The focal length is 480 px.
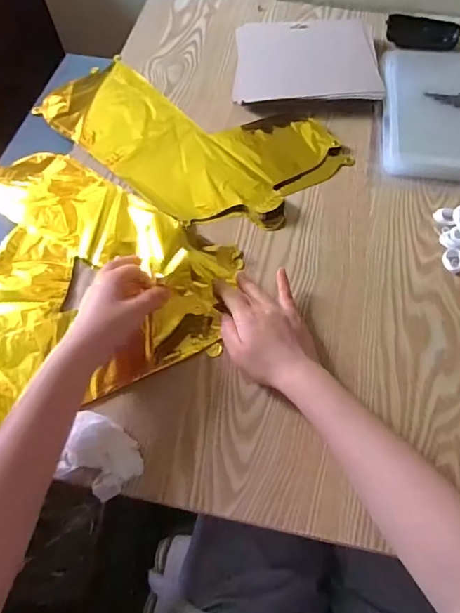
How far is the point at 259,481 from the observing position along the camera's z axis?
1.444 feet

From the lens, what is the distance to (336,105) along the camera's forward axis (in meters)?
0.67

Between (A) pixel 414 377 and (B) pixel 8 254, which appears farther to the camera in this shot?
(B) pixel 8 254

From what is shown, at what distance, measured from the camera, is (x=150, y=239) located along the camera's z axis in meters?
0.55

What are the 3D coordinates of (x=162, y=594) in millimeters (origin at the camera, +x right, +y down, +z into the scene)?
(-88, 378, 652)

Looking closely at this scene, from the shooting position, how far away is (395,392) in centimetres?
47.3

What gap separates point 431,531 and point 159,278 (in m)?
0.32

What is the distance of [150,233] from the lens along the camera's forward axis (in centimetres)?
55.3

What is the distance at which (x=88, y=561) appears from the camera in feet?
2.90

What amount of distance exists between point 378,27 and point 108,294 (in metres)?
0.62

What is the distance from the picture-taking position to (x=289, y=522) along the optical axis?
42.4cm

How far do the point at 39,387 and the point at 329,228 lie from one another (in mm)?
363

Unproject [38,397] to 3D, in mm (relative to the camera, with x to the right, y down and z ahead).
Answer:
(-150, 71, 385)

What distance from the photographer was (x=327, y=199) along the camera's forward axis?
59.4 cm

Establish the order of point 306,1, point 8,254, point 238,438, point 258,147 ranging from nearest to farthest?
point 238,438 < point 8,254 < point 258,147 < point 306,1

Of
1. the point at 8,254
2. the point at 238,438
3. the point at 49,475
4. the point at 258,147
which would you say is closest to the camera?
the point at 49,475

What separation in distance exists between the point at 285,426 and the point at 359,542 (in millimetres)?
114

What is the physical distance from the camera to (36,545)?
85.7cm

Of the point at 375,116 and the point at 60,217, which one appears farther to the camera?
the point at 375,116

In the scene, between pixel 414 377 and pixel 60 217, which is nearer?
pixel 414 377

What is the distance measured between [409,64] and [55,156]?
51.1cm

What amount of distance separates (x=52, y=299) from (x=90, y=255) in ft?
0.22

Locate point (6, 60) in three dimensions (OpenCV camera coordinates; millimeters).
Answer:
(-458, -506, 980)
